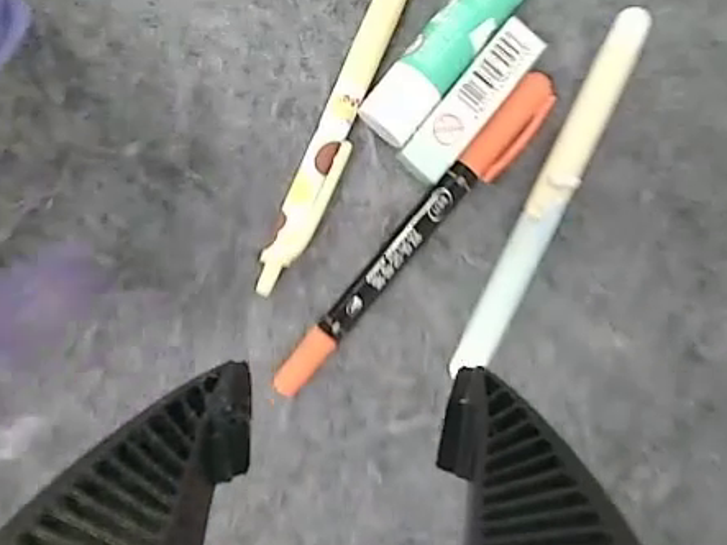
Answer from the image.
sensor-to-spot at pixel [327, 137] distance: 25.8 cm
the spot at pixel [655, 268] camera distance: 27.3 cm
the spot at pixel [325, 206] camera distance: 26.1 cm
